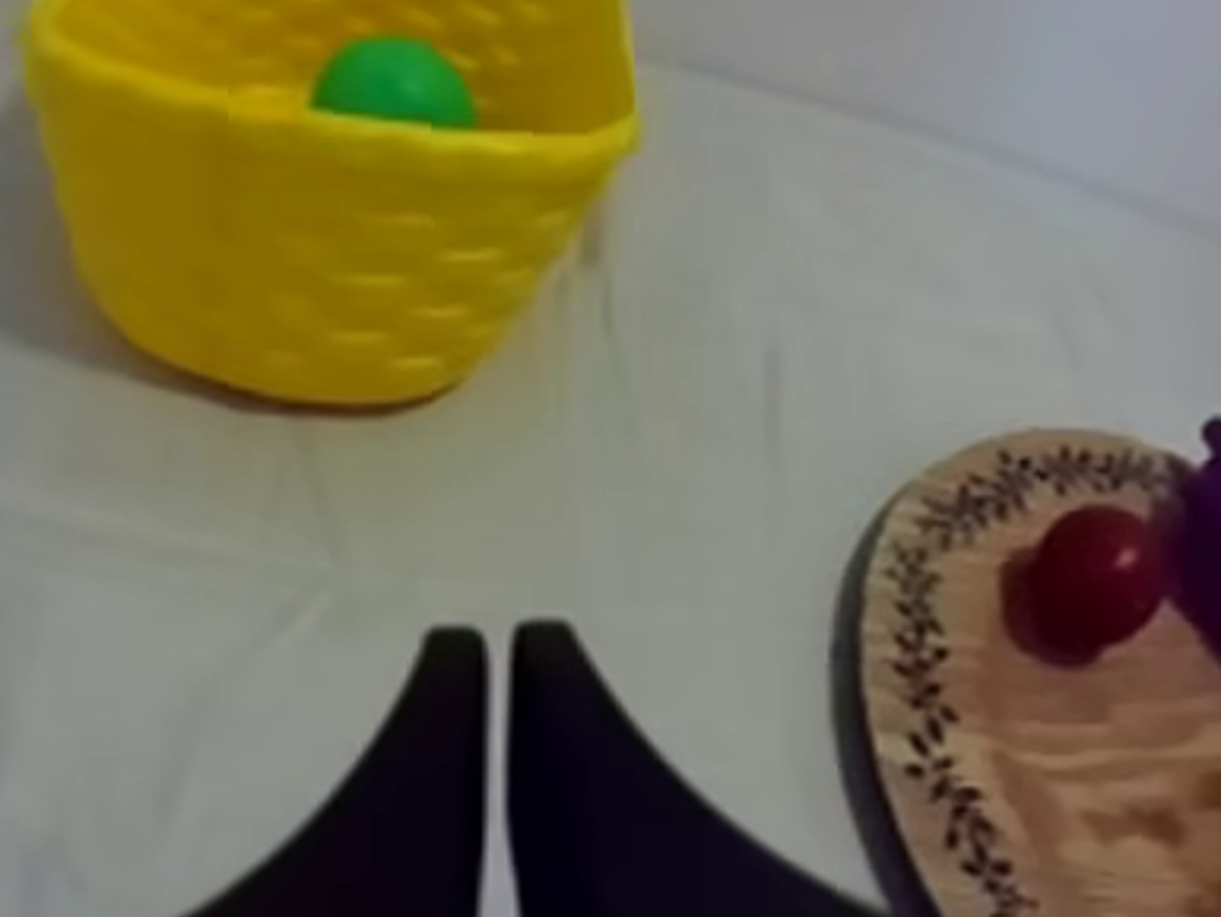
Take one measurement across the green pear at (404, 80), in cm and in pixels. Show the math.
Physical size: about 5.7 cm
Endpoints: (324, 69), (468, 90)
Apparent size = sqrt((468 - 324)^2 + (90 - 69)^2) = 146 px
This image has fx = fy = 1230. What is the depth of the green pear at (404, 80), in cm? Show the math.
Distance = focal length * physical size / apparent size = 1230 * 5.7 / 146 = 48.0 cm
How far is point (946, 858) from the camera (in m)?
0.318
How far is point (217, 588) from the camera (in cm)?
35.6
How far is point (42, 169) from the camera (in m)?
0.475
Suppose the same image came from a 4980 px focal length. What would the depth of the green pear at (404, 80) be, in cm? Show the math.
Distance = focal length * physical size / apparent size = 4980 * 5.7 / 146 = 194.4 cm
